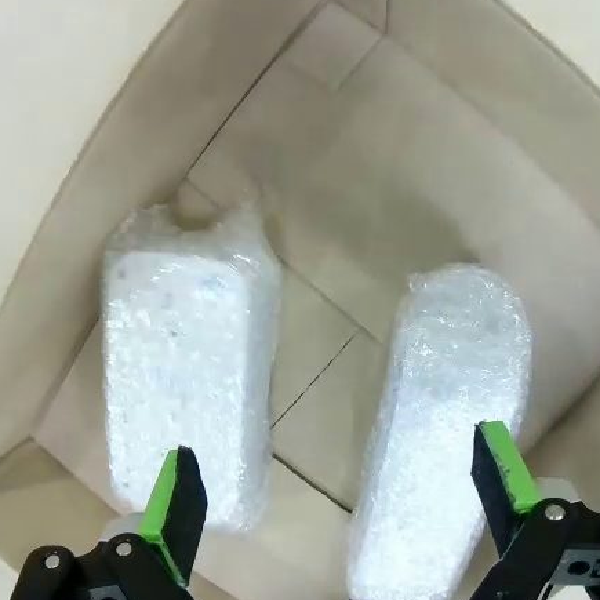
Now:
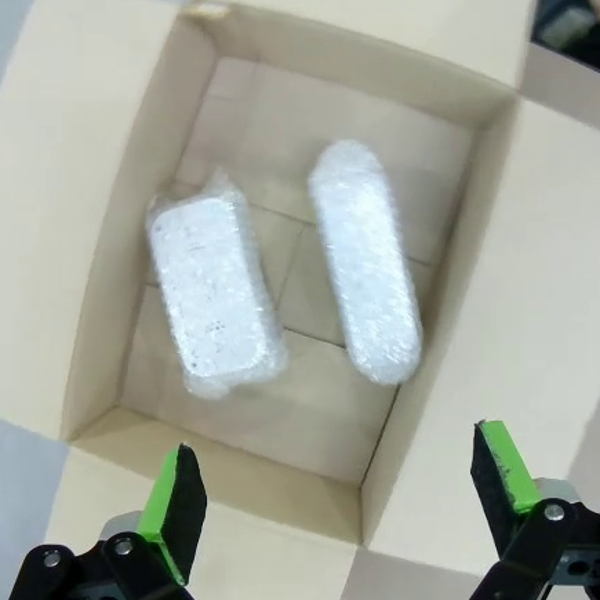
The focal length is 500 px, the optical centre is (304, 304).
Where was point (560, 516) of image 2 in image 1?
on the gripper
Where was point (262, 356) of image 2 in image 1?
[224, 515]
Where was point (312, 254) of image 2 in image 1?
[352, 379]
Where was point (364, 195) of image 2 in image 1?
[482, 395]
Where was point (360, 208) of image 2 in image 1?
[464, 414]
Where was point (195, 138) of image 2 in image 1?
[238, 124]
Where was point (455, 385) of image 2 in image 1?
out of view
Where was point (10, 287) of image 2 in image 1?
out of view
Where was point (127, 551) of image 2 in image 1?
on the gripper
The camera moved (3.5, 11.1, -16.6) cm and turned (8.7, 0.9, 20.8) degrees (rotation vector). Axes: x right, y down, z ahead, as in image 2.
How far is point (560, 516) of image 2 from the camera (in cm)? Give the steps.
Same point in image 1: it moves with the camera, so can't triangulate
Estimated depth ≈ 9.1 cm
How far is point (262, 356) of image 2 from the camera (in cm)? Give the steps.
Same point in image 1: (224, 515)
Lens distortion: too large to triangulate
Estimated depth ≈ 38.6 cm
